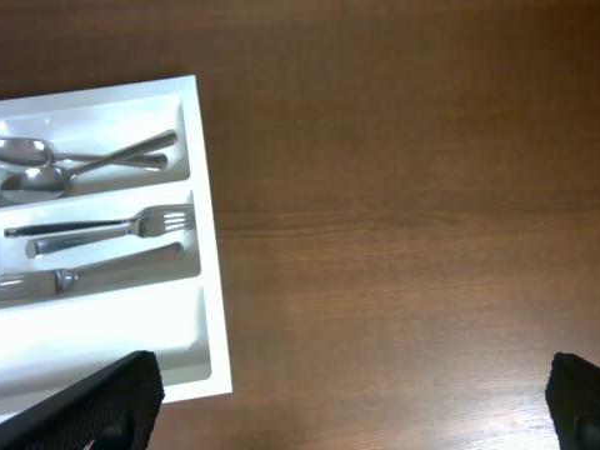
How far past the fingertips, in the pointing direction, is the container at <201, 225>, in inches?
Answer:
12.0
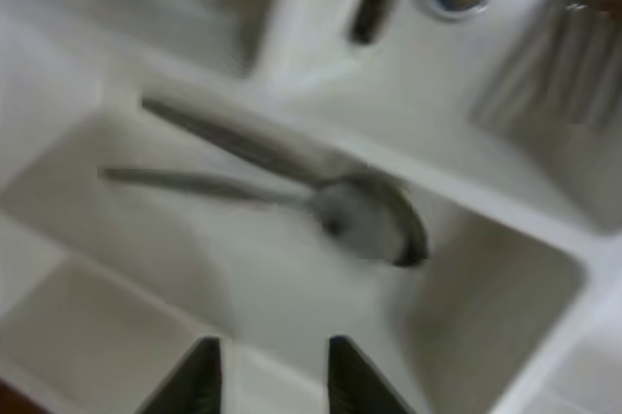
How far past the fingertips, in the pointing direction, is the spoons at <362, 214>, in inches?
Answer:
3.2
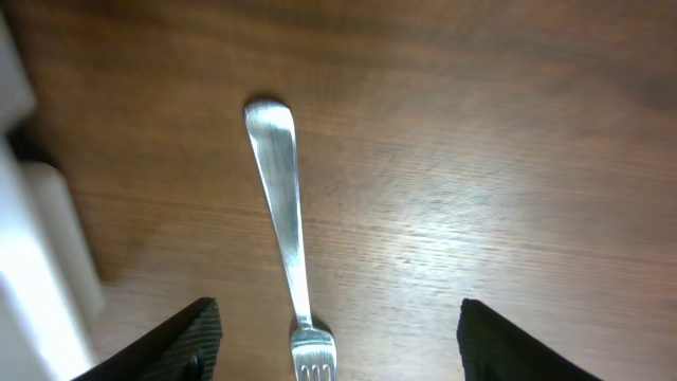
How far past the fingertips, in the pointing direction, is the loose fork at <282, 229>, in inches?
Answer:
2.7
